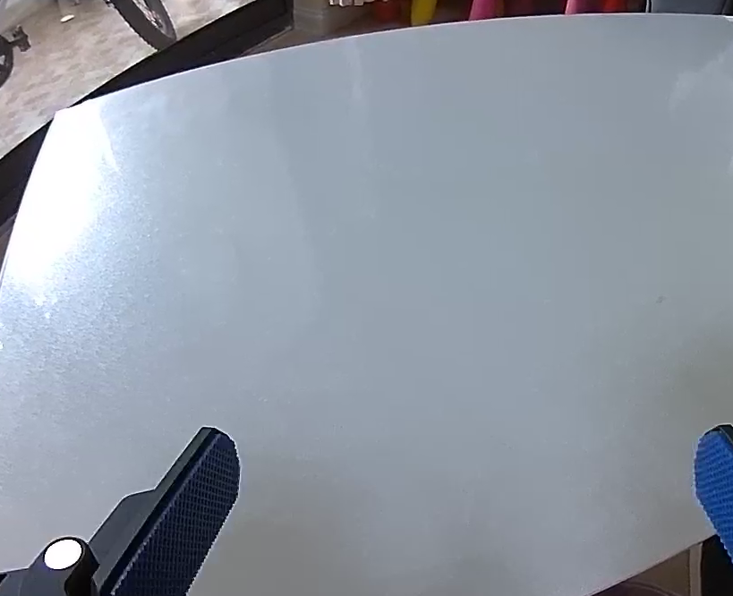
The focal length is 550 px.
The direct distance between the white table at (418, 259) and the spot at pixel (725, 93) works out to 391 millimetres.
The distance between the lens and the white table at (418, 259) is 342 millimetres.
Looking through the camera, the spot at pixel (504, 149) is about 404 millimetres away.
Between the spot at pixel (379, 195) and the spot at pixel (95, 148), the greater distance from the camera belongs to the spot at pixel (95, 148).
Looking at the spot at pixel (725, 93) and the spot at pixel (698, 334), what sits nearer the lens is the spot at pixel (698, 334).
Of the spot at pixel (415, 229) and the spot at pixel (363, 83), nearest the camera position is the spot at pixel (415, 229).
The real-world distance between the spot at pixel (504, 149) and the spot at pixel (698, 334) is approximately 204 millimetres.
